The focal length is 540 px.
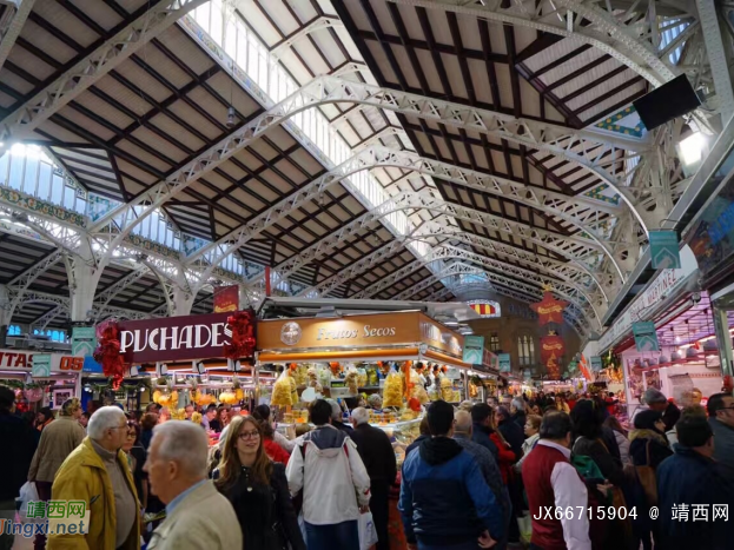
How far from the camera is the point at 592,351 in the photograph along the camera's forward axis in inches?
844

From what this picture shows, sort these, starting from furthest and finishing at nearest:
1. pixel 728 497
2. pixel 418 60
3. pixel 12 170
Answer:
pixel 12 170
pixel 418 60
pixel 728 497

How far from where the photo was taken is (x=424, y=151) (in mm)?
16838

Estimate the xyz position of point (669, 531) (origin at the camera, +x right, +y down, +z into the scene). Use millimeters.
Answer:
(1624, 1378, 2888)

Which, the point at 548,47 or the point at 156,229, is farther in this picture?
the point at 156,229

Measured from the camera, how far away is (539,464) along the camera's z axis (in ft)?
10.0

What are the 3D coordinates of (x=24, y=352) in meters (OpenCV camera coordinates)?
(-9.16, 2.08, 14.29)

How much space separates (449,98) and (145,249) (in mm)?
12691

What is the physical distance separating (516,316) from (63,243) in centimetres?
3483

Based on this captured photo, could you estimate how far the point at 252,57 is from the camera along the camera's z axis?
14304mm

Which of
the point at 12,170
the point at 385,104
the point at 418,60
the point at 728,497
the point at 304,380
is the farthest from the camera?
the point at 12,170

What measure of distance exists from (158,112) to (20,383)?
7943 millimetres

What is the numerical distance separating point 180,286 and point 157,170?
256 inches

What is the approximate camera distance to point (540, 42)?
910cm

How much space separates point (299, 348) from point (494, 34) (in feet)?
20.6

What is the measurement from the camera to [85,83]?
10930mm

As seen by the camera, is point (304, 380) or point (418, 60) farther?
point (418, 60)

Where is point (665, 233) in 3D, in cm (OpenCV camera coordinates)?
(397, -55, 717)

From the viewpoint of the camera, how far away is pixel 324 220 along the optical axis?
897 inches

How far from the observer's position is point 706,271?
609 cm

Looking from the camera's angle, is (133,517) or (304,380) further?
(304,380)

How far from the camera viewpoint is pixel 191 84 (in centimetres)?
1308

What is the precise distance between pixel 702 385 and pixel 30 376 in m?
16.4
